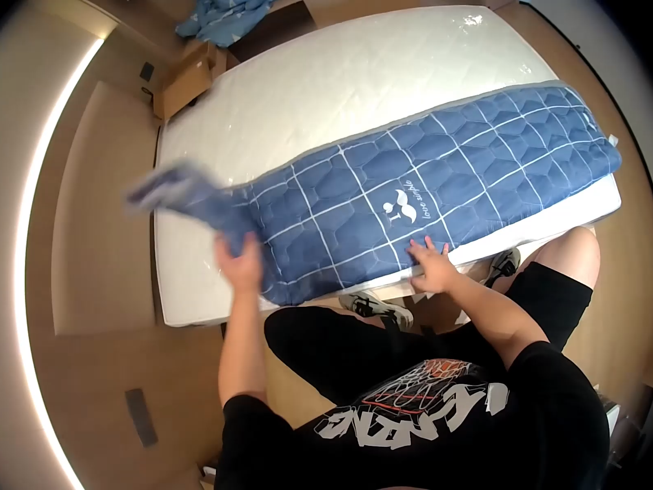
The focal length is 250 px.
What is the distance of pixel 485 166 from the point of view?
561mm

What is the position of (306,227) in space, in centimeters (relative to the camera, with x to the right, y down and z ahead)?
(-5.5, -4.7, 69.1)

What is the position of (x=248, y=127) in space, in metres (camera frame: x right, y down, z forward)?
(-0.285, -0.449, 0.843)

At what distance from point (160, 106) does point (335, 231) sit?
1.119 m

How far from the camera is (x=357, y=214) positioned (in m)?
0.661

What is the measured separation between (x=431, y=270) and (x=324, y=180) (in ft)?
1.215

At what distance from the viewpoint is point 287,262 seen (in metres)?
0.694

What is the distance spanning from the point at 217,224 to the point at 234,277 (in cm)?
9.7

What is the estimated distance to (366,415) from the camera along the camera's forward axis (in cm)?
26.5

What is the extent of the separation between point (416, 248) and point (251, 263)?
0.370m

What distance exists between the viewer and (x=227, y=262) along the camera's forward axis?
408mm

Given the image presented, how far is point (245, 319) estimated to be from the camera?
405mm

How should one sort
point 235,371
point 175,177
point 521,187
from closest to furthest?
point 175,177 → point 235,371 → point 521,187

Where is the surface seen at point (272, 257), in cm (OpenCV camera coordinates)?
(-15.5, 3.6, 70.6)

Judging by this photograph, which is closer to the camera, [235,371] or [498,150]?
[235,371]

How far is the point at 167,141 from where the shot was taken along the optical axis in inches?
38.88

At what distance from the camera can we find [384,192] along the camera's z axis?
0.640 m

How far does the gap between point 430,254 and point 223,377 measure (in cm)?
50.0

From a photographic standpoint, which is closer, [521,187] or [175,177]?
[175,177]

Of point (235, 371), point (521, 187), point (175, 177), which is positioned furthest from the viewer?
point (521, 187)

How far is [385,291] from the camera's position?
2.858ft

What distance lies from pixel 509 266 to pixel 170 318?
1.274 meters
